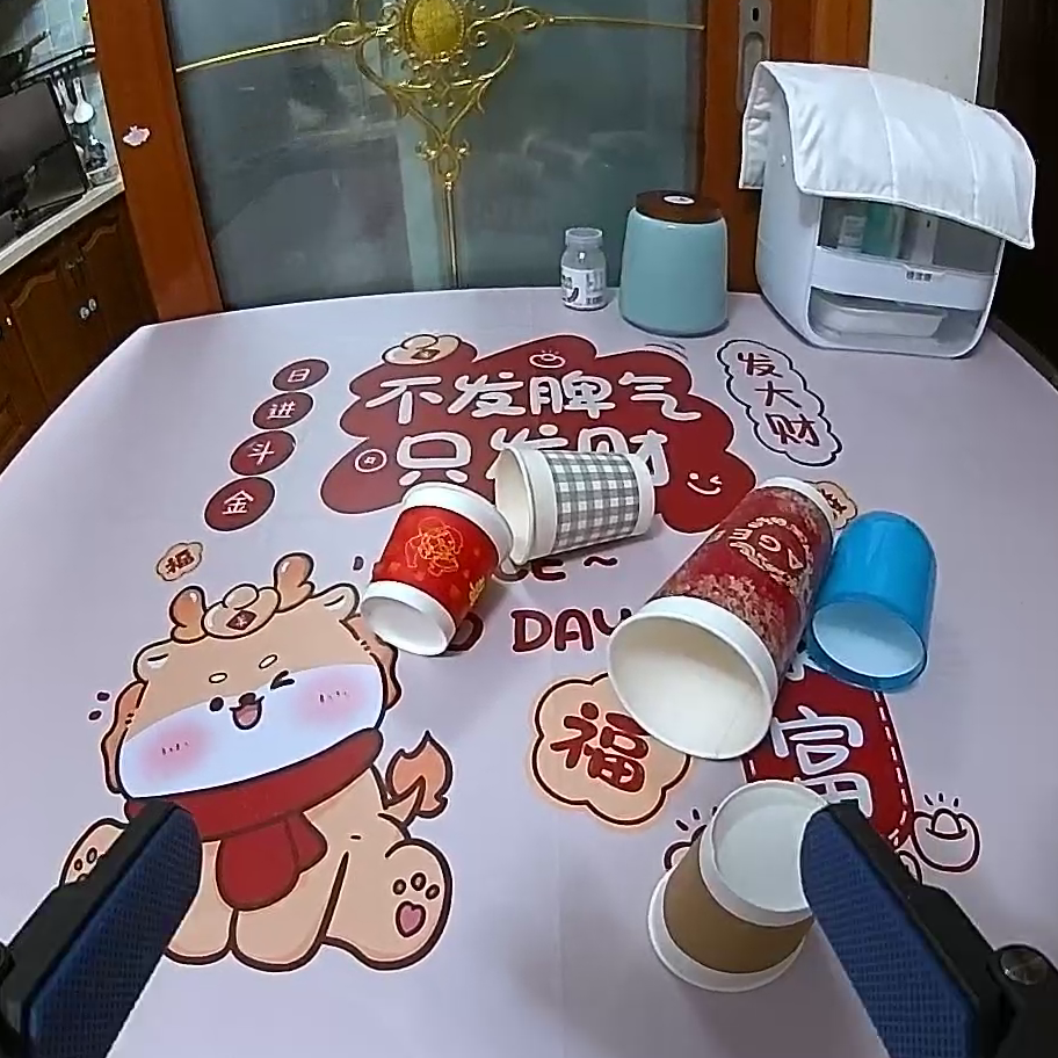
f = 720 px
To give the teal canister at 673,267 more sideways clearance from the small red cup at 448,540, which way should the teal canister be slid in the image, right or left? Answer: right
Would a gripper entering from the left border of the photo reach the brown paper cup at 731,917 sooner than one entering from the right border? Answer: no
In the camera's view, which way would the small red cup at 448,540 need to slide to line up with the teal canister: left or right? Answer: right
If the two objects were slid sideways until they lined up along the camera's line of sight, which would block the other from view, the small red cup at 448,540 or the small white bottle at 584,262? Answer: the small red cup
